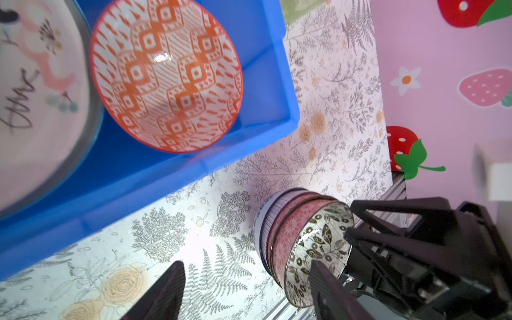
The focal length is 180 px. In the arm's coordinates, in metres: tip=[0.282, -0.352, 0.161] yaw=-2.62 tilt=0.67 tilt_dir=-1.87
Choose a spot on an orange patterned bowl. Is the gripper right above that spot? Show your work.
Orange patterned bowl: pixel (166, 75)
Spot straight below the gripper: (186, 208)
Offset right in the picture ≈ -0.023 m
Offset up in the picture ≈ 0.137 m
Picture right, in the arm's axes = (cos(yaw), sin(yaw)) = (cos(-2.62), sin(-2.62)) = (-0.867, -0.498)
Picture up, in the arm's axes = (-sin(yaw), cos(yaw)) = (0.498, -0.867)
Move = offset right × picture right + offset up × picture up = -0.023 × (-0.867, -0.498) + 0.137 × (0.498, -0.867) = (0.088, -0.107) m
New position = tip + move = (0.282, -0.352) + (0.088, -0.107) = (0.370, -0.459) m
Length of the move = √(0.088² + (-0.107)²) = 0.139 m
Lined up (within 0.02 m)? 0.139 ≥ 0.02, so no
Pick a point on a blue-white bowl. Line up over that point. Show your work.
Blue-white bowl: pixel (266, 218)
Spot straight below the gripper: (186, 208)
Offset right in the picture ≈ 0.080 m
Offset up in the picture ≈ -0.010 m
Picture right, in the arm's axes = (cos(yaw), sin(yaw)) = (cos(-2.62), sin(-2.62)) = (-0.867, -0.498)
Picture up, in the arm's axes = (-sin(yaw), cos(yaw)) = (0.498, -0.867)
Move = offset right × picture right + offset up × picture up = 0.080 × (-0.867, -0.498) + (-0.010) × (0.498, -0.867) = (-0.074, -0.031) m
New position = tip + move = (0.282, -0.352) + (-0.074, -0.031) = (0.208, -0.383) m
Length of the move = √((-0.074)² + (-0.031)²) = 0.080 m
Lined up to begin with (within 0.02 m)? 0.080 ≥ 0.02, so no
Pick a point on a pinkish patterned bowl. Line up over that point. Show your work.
Pinkish patterned bowl: pixel (288, 230)
Spot straight below the gripper: (186, 208)
Offset right in the picture ≈ 0.080 m
Offset up in the picture ≈ -0.011 m
Picture right, in the arm's axes = (cos(yaw), sin(yaw)) = (cos(-2.62), sin(-2.62)) = (-0.867, -0.498)
Picture up, in the arm's axes = (-sin(yaw), cos(yaw)) = (0.498, -0.867)
Move = offset right × picture right + offset up × picture up = 0.080 × (-0.867, -0.498) + (-0.011) × (0.498, -0.867) = (-0.075, -0.030) m
New position = tip + move = (0.282, -0.352) + (-0.075, -0.030) = (0.207, -0.382) m
Length of the move = √((-0.075)² + (-0.030)²) = 0.081 m
Lined up to begin with (within 0.02 m)? 0.081 ≥ 0.02, so no
